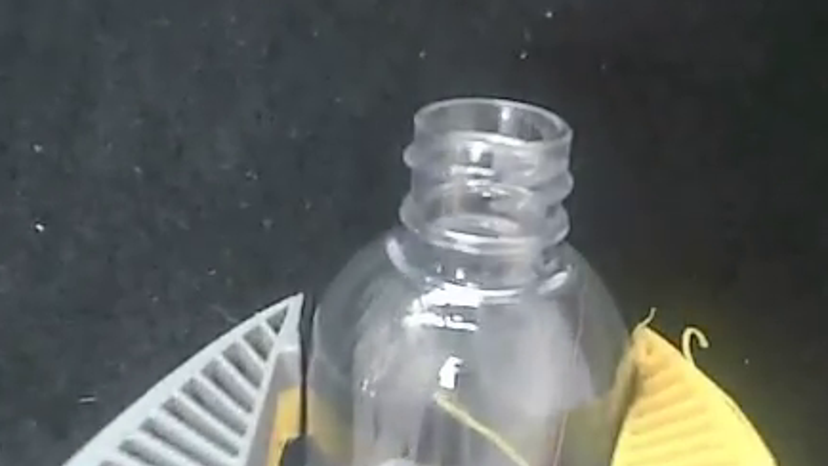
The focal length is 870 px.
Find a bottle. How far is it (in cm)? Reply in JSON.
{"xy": [468, 377], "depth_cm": 9.9}
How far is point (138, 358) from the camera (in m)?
0.142
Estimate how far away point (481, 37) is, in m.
0.127
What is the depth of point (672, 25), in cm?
12.7
